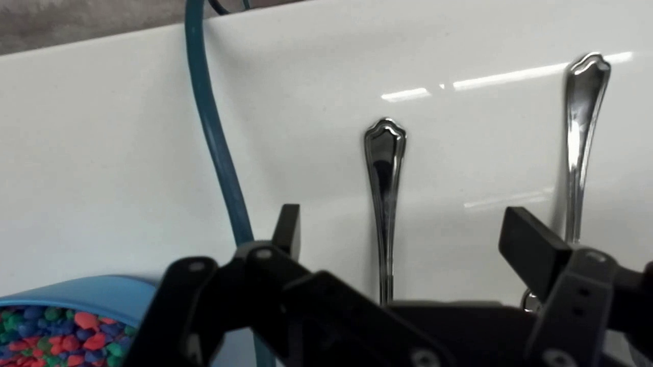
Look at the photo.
Looking through the camera, the spoon handle seen at [387, 188] is about 9.1 in away.
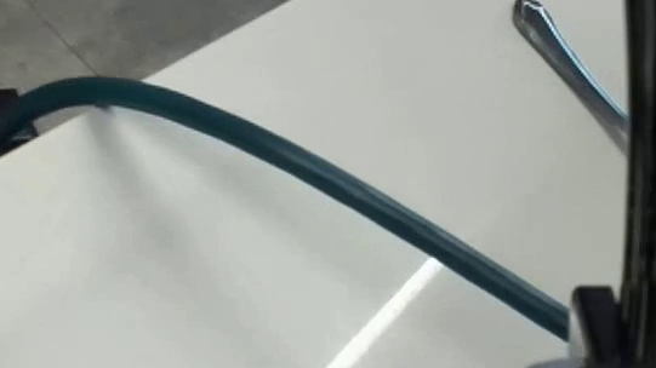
Looking through the camera, point [475, 334] is about 12.1 in away.
